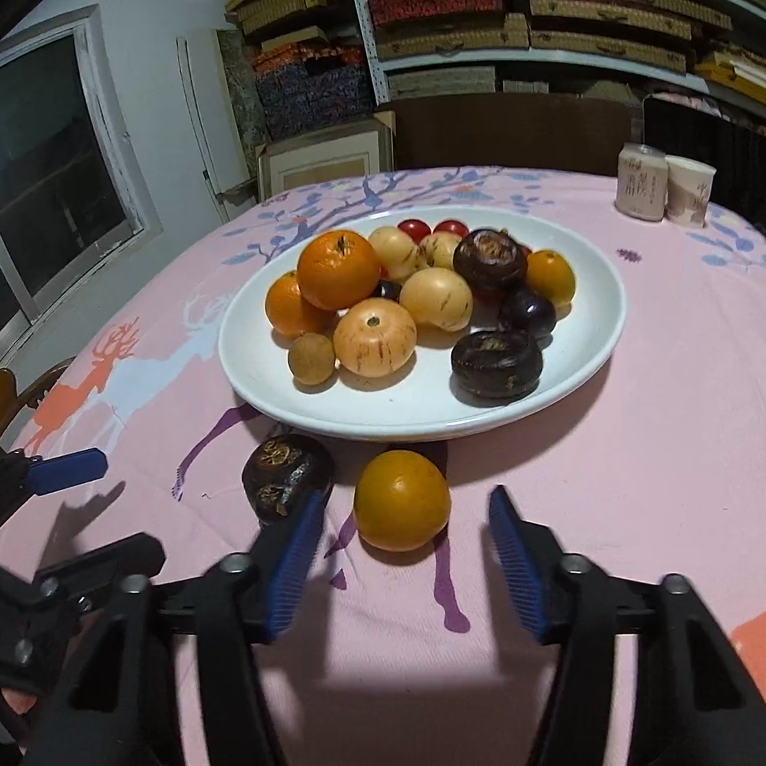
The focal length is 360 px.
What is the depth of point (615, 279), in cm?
18.1
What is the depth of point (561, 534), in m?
0.130
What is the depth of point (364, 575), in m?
0.132
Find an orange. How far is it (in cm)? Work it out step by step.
Location: (403, 501)
Edges: (353, 501), (451, 501)
Size in the image = 451 − 353 = 98 px
True size ≈ 3.5 cm
Distance from the camera = focal length × true size ÷ size in the image = 360 × 3.5 ÷ 98 = 12.9 cm
